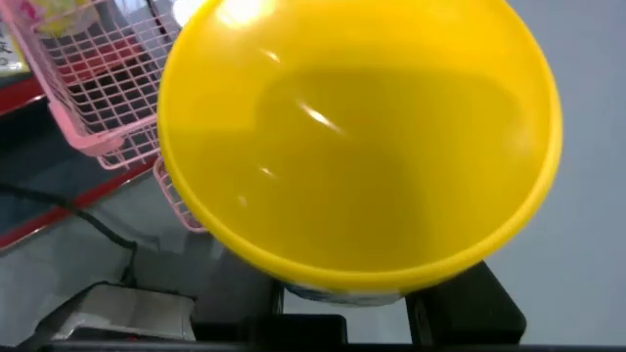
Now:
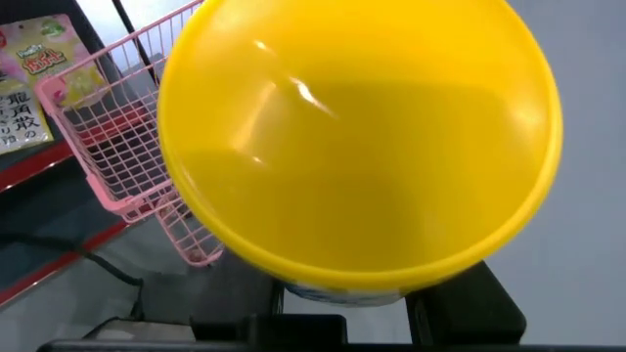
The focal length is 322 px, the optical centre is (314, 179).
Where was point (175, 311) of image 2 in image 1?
[171, 279]
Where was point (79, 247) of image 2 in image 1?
[69, 203]
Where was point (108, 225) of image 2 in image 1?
[101, 181]
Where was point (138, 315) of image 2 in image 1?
[129, 281]
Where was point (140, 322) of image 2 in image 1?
[130, 288]
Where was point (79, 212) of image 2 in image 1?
[70, 165]
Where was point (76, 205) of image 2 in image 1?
[67, 157]
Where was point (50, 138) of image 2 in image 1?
[25, 69]
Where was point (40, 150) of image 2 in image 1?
[15, 81]
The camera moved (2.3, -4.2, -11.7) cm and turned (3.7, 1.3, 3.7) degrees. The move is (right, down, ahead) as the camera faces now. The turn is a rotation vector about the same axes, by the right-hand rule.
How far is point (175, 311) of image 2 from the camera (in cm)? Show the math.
In image 1: (171, 279)
Lens distortion: small
Corrected for the turn = (171, 279) rotated by (-3.7, -1.3, -3.7) degrees = (166, 313)
Parallax in x = 166 - 175 = -9 px, too small to triangulate
Estimated depth: about 107.8 cm
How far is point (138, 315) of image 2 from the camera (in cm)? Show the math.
In image 1: (129, 281)
Lens distortion: small
Corrected for the turn = (129, 281) rotated by (-3.7, -1.3, -3.7) degrees = (122, 318)
Parallax in x = 122 - 138 = -16 px
Pixels from centre = 122 - 314 = -192 px
Depth = (focal length * move right - pixels from centre * move ahead) / parallax = (322 * 2.3 - (-192) * (-11.7)) / (-16) = (740.6 - 2246.4) / (-16) = -1505.8 / (-16) = 94.1 cm
